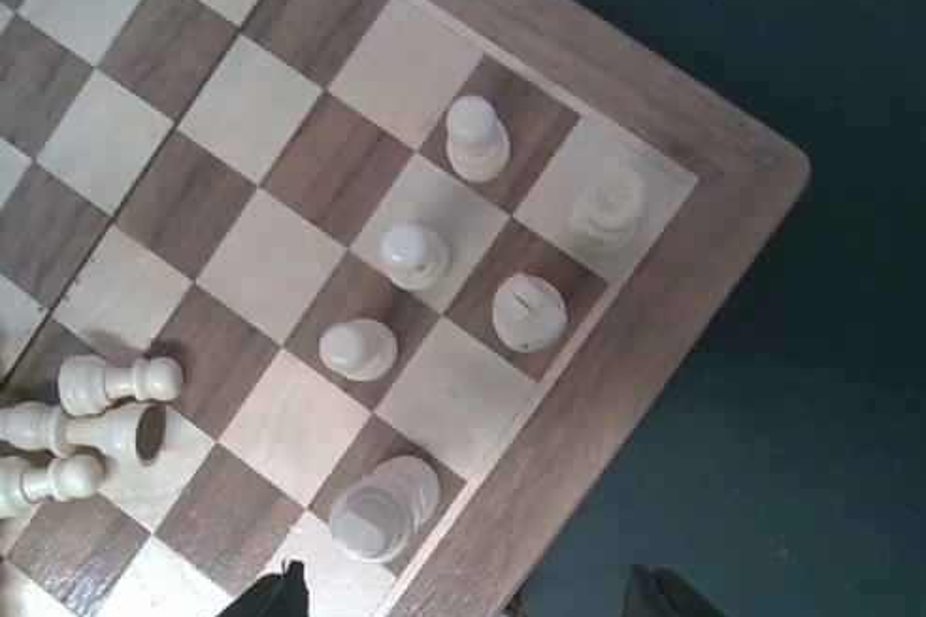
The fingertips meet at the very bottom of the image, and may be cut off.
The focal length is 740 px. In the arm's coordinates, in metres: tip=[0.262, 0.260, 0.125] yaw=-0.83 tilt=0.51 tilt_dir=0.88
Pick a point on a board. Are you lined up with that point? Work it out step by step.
Board: pixel (165, 155)
Going straight down, the gripper lands at: (493, 506)
Gap right in the image ≈ -0.086 m
Gap up in the image ≈ 0.092 m
Image right, in the arm's axes = (cos(yaw), sin(yaw)) = (cos(-0.83), sin(-0.83)) = (0.675, -0.738)
Image up, in the arm's axes = (-sin(yaw), cos(yaw)) = (0.738, 0.675)
Move = gap right × image right + gap up × image up = -0.086 × (0.675, -0.738) + 0.092 × (0.738, 0.675) = (0.010, 0.126) m
Goal = tip + move = (0.262, 0.260) + (0.010, 0.126) = (0.272, 0.386) m
Length of the move = √(0.010² + 0.126²) = 0.126 m
Lined up (within 0.02 m)? 0.126 ≥ 0.02, so no
